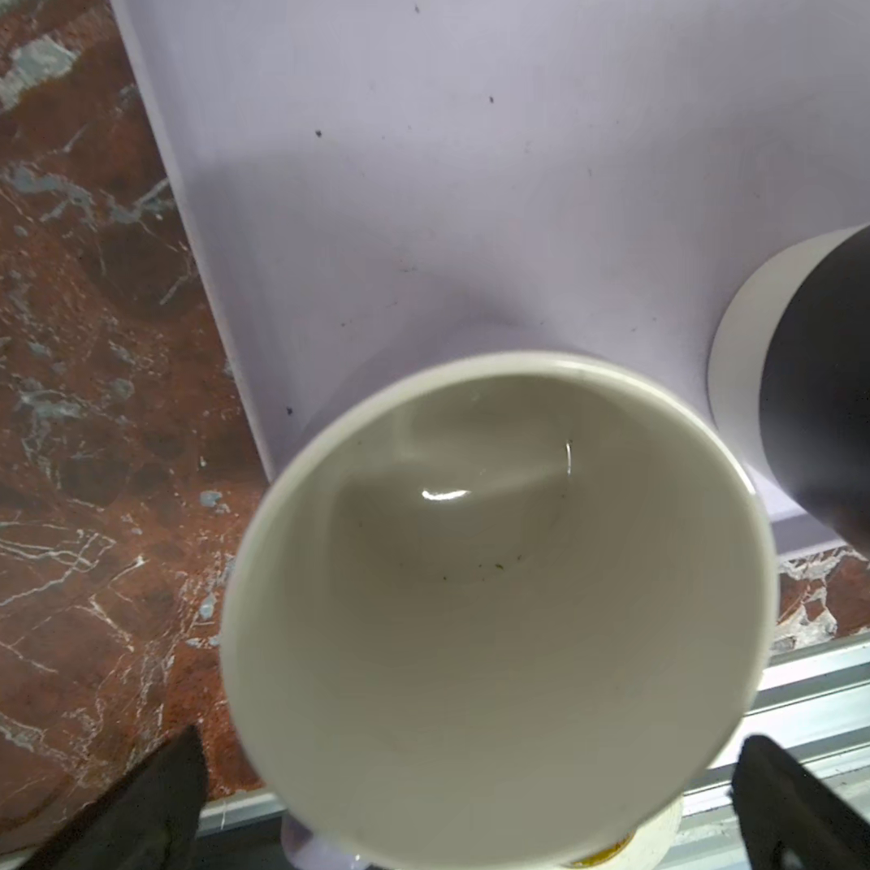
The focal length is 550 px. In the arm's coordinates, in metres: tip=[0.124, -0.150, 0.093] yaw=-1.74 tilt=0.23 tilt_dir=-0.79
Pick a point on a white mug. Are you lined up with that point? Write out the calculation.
White mug: pixel (466, 531)
Going straight down, the gripper lands at: (430, 549)
Gap right in the picture ≈ 0.011 m
Gap up in the picture ≈ 0.008 m
Picture right, in the arm's axes = (cos(yaw), sin(yaw)) = (cos(-1.74), sin(-1.74)) = (-0.168, -0.986)
Picture up, in the arm's axes = (-sin(yaw), cos(yaw)) = (0.986, -0.168)
Move = gap right × picture right + gap up × picture up = 0.011 × (-0.168, -0.986) + 0.008 × (0.986, -0.168) = (0.006, -0.012) m
New position = tip + move = (0.124, -0.150) + (0.006, -0.012) = (0.130, -0.162) m
Distance to move = √(0.006² + (-0.012)²) = 0.013 m
Lined up (within 0.02 m)? 0.013 < 0.02, so yes
